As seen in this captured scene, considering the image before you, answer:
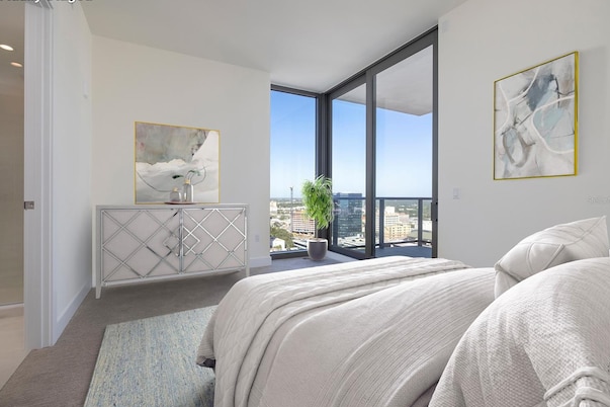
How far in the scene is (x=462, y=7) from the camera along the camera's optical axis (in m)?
2.68

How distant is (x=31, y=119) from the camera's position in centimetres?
180

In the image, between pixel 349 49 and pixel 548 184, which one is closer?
pixel 548 184

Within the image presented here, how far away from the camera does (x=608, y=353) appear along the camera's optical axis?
40 centimetres

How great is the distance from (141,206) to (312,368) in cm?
256

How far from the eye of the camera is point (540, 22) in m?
2.18

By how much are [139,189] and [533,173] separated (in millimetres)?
3655

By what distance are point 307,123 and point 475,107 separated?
2.73 m

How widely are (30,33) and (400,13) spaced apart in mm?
2808

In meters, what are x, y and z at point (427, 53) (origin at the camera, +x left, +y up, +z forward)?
(-1.29, 1.59, 3.24)

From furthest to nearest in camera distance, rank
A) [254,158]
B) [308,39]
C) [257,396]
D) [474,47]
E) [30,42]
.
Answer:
[254,158] > [308,39] > [474,47] > [30,42] > [257,396]

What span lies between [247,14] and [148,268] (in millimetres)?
2523

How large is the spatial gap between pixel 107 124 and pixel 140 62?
30.9 inches

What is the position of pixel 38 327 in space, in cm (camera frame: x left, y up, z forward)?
(162, -76, 184)

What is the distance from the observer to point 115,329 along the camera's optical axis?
2.10 meters

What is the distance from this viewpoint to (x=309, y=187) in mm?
4515

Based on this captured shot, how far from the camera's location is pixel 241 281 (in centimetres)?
136

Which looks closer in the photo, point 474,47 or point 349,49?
point 474,47

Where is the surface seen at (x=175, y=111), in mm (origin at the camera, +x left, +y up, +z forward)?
(1516, 1071, 3536)

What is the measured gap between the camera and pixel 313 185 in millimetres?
4512

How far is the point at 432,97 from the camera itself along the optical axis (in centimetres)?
319

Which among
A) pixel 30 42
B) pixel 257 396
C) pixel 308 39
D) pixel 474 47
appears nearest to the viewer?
pixel 257 396

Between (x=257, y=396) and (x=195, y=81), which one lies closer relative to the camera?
(x=257, y=396)
